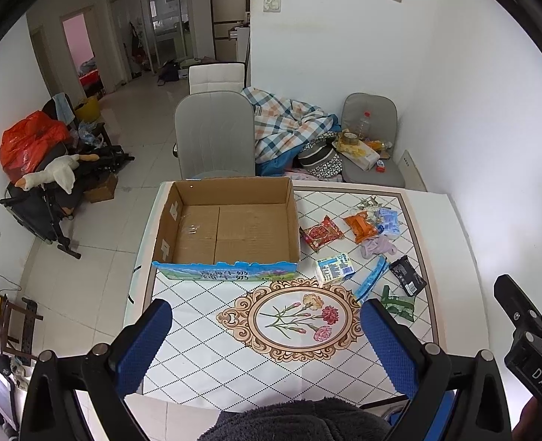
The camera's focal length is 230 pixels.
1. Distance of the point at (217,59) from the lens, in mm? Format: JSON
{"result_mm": 3052}
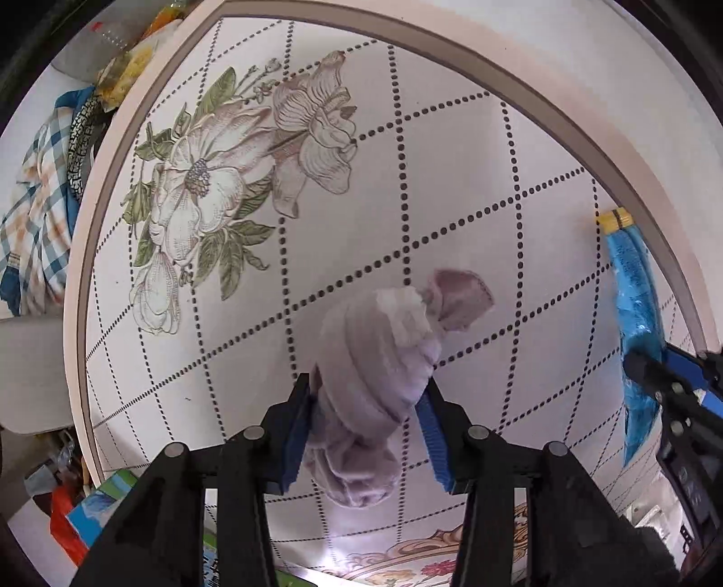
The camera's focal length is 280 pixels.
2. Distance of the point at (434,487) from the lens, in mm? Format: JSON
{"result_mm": 135}
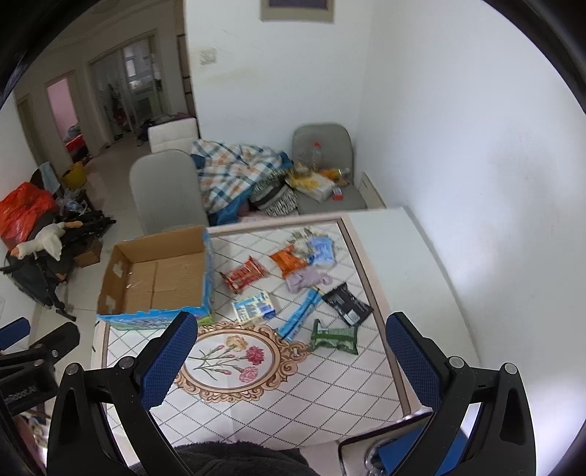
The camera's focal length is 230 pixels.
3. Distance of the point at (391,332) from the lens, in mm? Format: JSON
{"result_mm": 102}
